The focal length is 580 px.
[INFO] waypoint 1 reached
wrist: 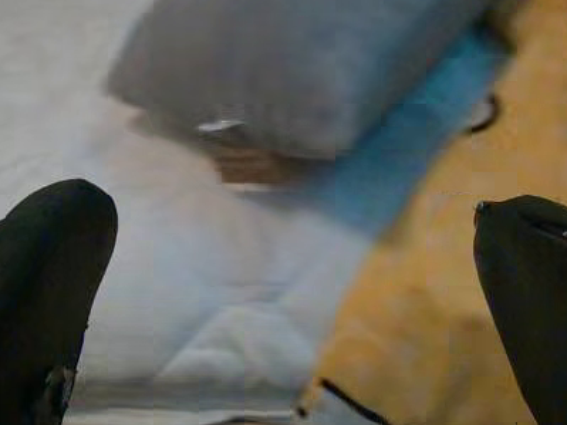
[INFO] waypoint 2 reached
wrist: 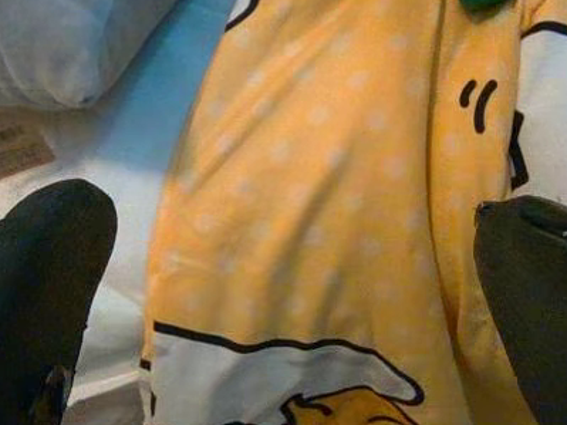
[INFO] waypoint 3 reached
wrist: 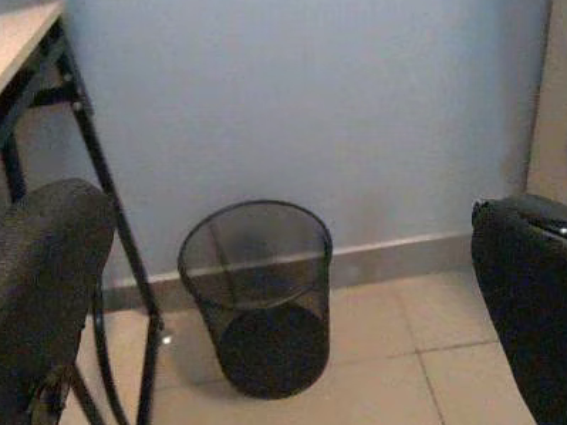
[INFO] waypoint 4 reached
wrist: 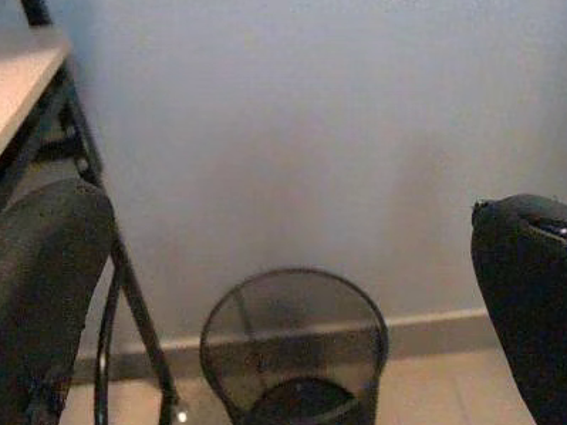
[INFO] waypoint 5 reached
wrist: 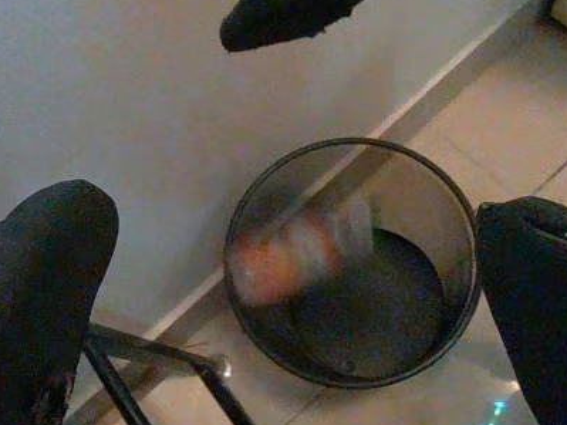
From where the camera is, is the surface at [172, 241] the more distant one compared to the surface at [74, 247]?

Yes

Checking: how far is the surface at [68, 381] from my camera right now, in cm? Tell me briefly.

The surface at [68, 381] appears at a camera distance of 8.2cm.

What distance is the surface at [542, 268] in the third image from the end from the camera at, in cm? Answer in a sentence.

The camera's distance to the surface at [542, 268] in the third image from the end comes out to 8.2cm.

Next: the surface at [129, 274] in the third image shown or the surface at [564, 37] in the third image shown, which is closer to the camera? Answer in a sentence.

Measured from the camera, the closer of the surface at [129, 274] in the third image shown and the surface at [564, 37] in the third image shown is the surface at [564, 37] in the third image shown.

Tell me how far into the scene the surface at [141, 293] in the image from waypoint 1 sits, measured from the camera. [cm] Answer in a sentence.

The camera sees the surface at [141, 293] in the image from waypoint 1 at a depth of 40.1cm.

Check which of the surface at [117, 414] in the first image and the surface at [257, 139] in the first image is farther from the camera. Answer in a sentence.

When the surface at [117, 414] in the first image and the surface at [257, 139] in the first image are compared by camera distance, the farther is the surface at [117, 414] in the first image.

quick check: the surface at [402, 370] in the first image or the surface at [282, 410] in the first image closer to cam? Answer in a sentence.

The surface at [402, 370] in the first image and the surface at [282, 410] in the first image differ in depth, and the closer of them is the surface at [402, 370] in the first image.

